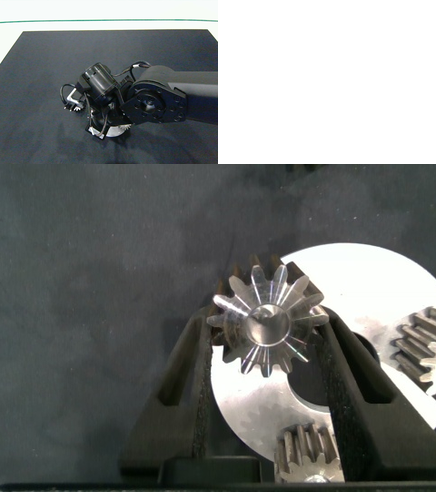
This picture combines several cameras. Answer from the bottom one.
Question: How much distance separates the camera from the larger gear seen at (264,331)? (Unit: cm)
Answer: Roughly 10.3 cm.

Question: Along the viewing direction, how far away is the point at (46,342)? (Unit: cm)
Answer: It's roughly 18.5 cm from the lens.

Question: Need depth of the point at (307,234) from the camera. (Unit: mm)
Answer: 147 mm from the camera.

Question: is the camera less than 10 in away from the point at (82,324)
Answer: yes

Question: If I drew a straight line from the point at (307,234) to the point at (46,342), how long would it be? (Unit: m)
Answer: It's about 0.165 m.

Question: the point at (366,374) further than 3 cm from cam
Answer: yes

